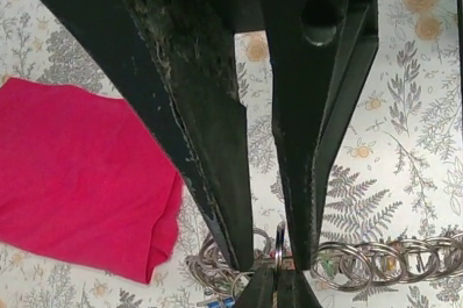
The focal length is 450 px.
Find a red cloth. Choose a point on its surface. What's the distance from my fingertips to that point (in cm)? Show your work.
Where the fingertips would meet: at (272, 276), depth ≈ 14.9 cm
Red cloth: at (73, 184), depth ≈ 56.9 cm
Ahead = object depth - fingertip depth = 56.9 - 14.9 = 42.0 cm
Right of the fingertips ≈ -26.2 cm
Down from the fingertips ≈ -6.4 cm
Total distance = √(ahead² + right² + down²) = √(42.0² + (-26.2)² + (-6.4)²) = 49.9 cm
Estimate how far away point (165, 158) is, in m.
0.545
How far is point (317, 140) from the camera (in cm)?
10.6
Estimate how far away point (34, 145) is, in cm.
58.9
